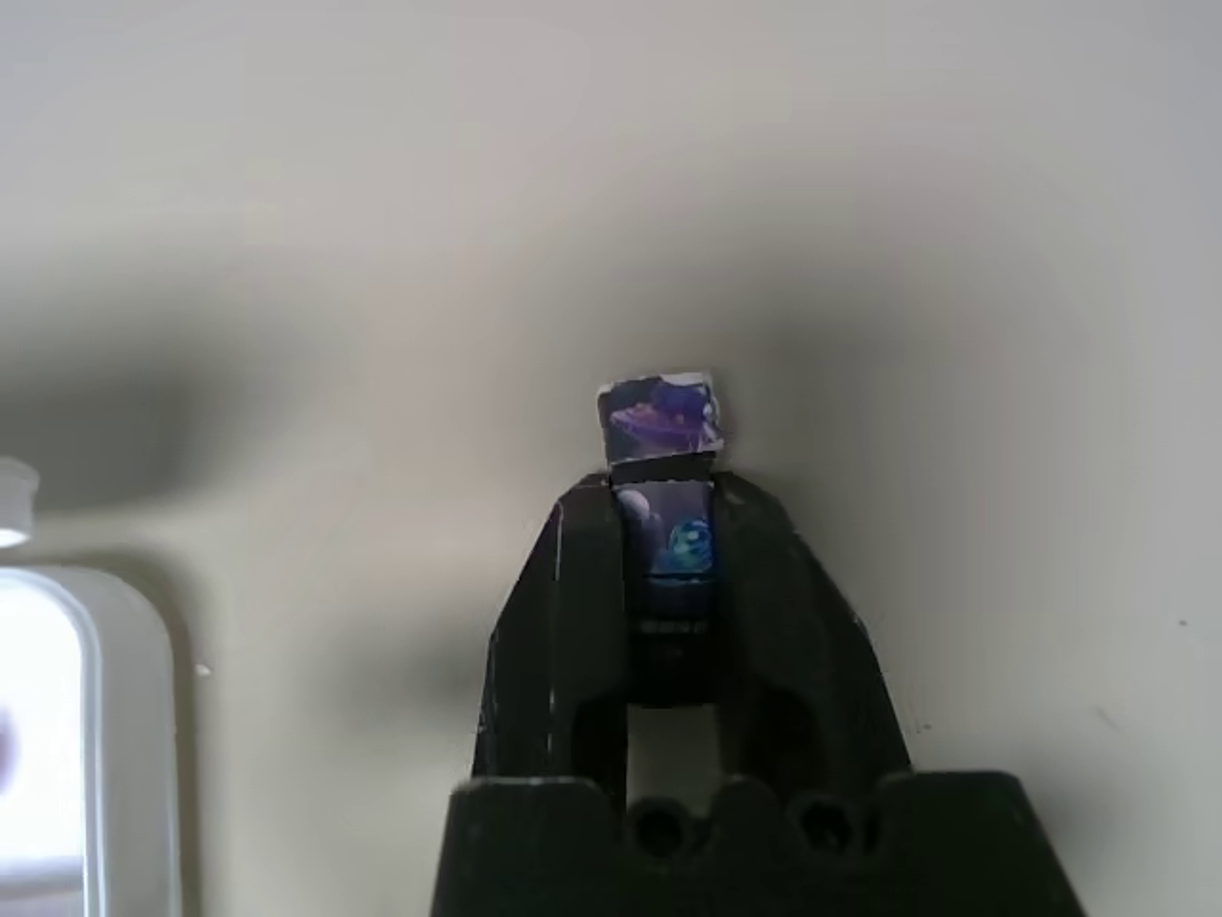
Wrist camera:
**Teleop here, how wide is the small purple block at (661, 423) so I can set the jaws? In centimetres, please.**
approximately 1.7 centimetres

